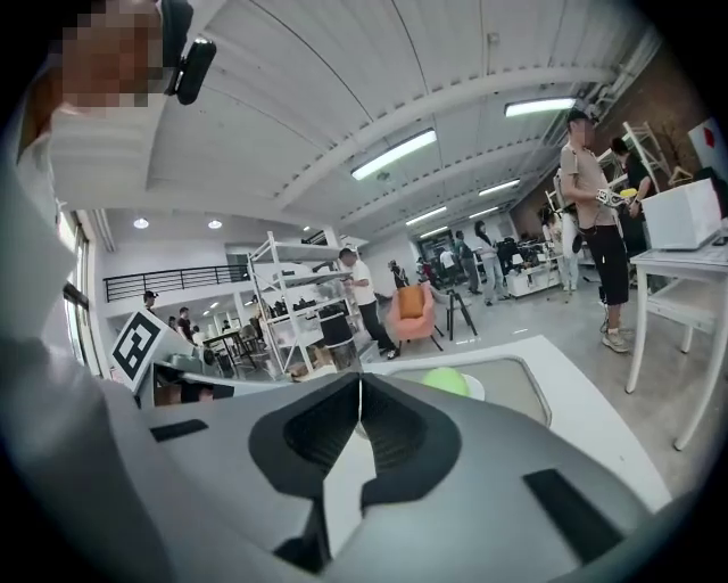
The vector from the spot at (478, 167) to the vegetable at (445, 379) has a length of 4.7 meters.
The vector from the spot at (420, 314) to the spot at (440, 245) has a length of 3.3 meters.
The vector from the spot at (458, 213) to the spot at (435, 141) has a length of 3.2 meters.
